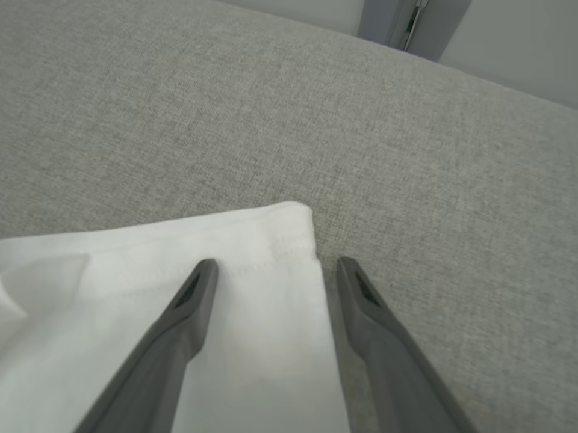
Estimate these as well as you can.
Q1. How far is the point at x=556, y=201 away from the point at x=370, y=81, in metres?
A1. 0.097 m

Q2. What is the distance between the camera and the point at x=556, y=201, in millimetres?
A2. 129 mm

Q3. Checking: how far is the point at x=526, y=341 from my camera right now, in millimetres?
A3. 105 mm

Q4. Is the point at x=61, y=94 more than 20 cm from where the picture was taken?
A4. no

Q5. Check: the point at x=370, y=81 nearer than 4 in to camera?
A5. no

